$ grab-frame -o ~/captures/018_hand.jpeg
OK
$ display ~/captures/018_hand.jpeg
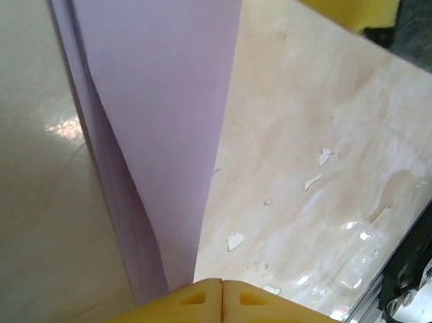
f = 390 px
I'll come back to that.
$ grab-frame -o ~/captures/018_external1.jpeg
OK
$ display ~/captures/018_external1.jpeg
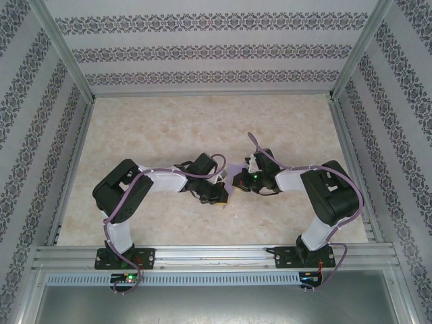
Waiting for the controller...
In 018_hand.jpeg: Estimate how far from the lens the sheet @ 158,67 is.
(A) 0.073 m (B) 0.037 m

A

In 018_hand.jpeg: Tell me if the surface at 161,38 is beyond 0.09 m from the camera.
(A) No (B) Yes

A

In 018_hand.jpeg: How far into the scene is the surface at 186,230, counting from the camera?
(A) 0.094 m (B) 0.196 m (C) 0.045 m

A

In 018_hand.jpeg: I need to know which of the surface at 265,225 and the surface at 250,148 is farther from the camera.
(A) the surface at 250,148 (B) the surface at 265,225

B

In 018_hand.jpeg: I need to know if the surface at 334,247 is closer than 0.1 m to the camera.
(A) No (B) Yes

A

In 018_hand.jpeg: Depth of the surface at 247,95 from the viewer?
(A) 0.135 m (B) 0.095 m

B

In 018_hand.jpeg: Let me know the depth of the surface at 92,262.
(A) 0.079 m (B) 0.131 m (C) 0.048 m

A

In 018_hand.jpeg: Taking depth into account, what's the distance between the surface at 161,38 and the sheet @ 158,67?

0.005 m

